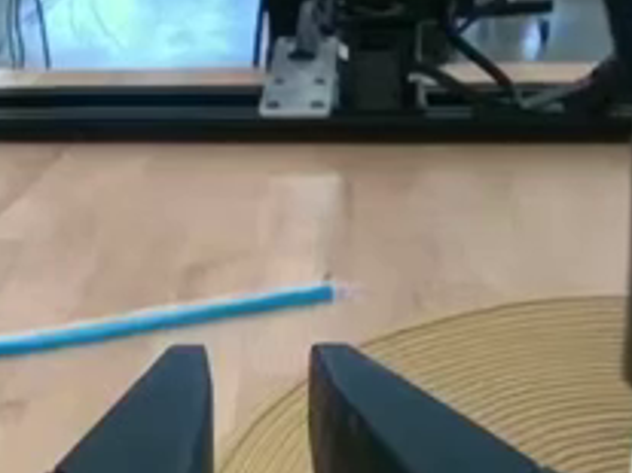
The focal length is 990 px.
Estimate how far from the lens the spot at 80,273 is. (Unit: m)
0.545
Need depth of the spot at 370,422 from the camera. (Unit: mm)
85
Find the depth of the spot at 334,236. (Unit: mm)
582
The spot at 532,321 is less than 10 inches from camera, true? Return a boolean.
False
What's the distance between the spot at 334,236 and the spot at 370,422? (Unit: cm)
49.7
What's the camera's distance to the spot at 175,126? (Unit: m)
0.712
